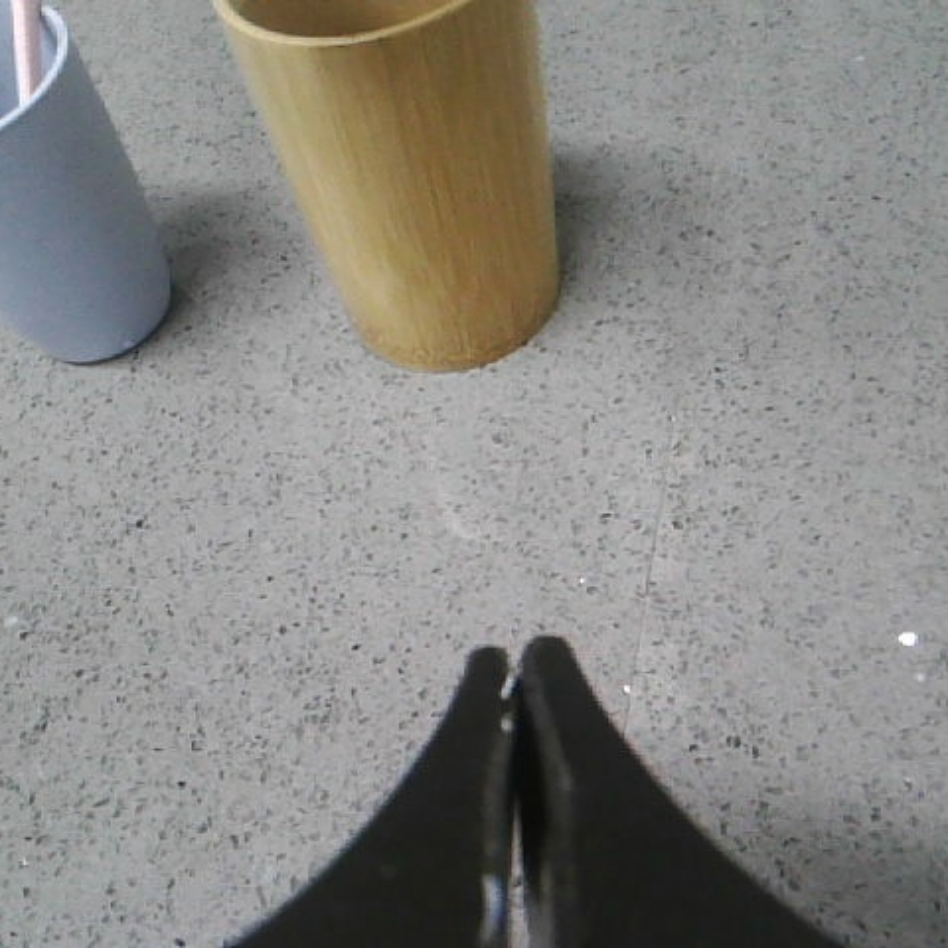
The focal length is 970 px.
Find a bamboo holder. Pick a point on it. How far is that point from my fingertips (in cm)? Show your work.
Where the fingertips would meet: pixel (541, 717), depth ≈ 11.7 cm
Bamboo holder: pixel (401, 107), depth ≈ 24.0 cm
Forward = object depth - fingertip depth = 24.0 - 11.7 = 12.3 cm
Right of the fingertips ≈ -3.1 cm
Down from the fingertips ≈ -11.6 cm
Total distance = √(forward² + right² + down²) = √(12.3² + (-3.1)² + (-11.6)²) = 17.2 cm
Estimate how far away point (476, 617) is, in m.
0.285
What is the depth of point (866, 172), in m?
0.366
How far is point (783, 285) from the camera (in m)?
0.341
